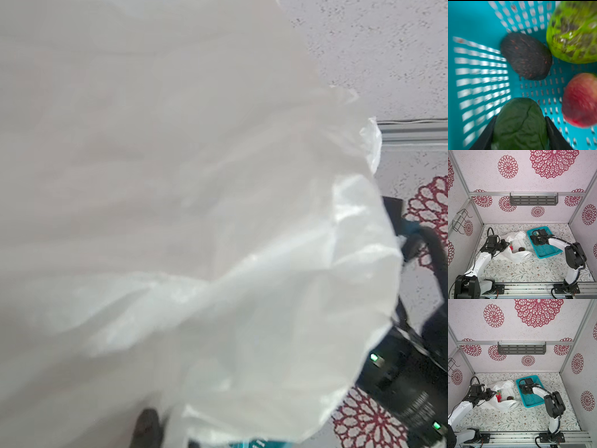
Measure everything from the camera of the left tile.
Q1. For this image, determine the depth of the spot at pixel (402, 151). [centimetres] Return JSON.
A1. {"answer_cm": 87.9}

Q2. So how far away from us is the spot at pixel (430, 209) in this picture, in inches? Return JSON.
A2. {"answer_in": 32.7}

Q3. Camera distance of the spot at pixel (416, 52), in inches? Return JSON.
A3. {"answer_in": 25.9}

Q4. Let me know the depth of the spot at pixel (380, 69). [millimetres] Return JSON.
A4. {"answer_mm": 706}

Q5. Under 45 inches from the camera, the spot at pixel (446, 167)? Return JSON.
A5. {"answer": true}

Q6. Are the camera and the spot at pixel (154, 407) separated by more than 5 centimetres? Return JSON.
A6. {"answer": true}

